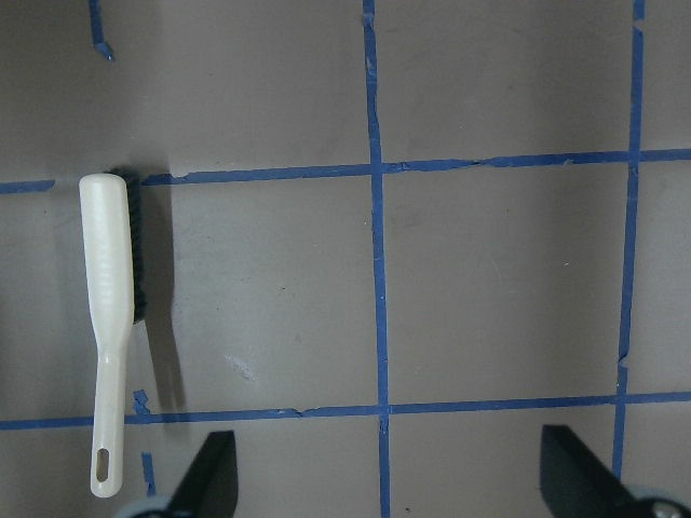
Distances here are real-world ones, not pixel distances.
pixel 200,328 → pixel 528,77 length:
38.6 cm.
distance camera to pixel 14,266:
48.3 cm.
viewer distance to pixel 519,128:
45.7 cm.
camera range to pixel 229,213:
47.3 cm.
